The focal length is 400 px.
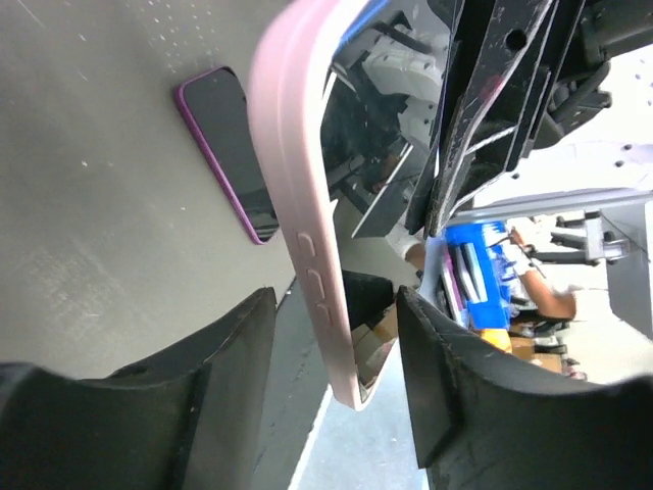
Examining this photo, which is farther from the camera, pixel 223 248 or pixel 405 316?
pixel 223 248

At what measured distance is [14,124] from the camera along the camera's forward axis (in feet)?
0.674

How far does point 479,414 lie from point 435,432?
31mm

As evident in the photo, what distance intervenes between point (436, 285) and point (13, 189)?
0.714 meters

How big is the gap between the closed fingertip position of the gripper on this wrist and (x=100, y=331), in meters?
0.163

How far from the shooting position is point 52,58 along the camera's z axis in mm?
225

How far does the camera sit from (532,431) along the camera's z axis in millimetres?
50

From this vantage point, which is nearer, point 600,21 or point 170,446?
point 170,446

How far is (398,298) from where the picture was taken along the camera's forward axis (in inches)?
5.44

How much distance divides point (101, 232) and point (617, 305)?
1202mm

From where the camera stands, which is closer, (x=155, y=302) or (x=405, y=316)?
(x=405, y=316)

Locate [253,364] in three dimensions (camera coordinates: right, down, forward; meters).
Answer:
(-0.021, 0.033, 0.109)

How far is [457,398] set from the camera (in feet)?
0.232

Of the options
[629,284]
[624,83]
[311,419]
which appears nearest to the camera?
[624,83]

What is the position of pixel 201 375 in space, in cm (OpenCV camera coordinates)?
(-2.4, 2.3, 7.2)

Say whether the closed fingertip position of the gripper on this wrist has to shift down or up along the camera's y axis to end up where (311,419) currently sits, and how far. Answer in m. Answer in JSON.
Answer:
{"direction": "down", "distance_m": 0.153}

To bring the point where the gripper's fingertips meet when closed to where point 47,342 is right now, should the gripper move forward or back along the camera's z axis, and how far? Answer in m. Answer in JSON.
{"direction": "forward", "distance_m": 0.058}

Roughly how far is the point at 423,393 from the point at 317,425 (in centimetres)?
34.0

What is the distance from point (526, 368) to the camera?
7.6cm

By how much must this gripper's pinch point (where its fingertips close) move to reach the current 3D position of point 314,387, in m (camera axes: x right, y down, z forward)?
(-0.018, 0.124, 0.253)

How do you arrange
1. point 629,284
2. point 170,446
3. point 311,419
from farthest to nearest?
point 629,284 > point 311,419 > point 170,446

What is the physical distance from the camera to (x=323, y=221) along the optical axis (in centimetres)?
8.9

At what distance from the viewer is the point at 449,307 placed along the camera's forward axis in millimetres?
835

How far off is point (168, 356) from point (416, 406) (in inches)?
2.56

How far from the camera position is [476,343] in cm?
9.2

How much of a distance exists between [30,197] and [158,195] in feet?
0.260

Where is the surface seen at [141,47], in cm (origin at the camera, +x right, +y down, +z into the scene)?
(-13.3, -13.9, 27.6)
